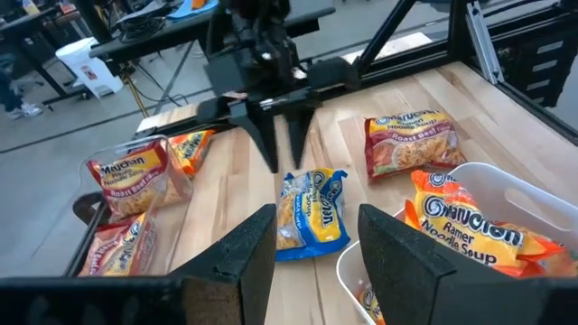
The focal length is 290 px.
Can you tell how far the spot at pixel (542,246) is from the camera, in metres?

roughly 0.193 m

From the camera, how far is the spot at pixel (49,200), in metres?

roughly 2.309 m

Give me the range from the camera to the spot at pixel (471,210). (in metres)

roughly 0.212 m

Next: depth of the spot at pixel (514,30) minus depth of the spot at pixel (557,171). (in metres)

roughly 0.220 m

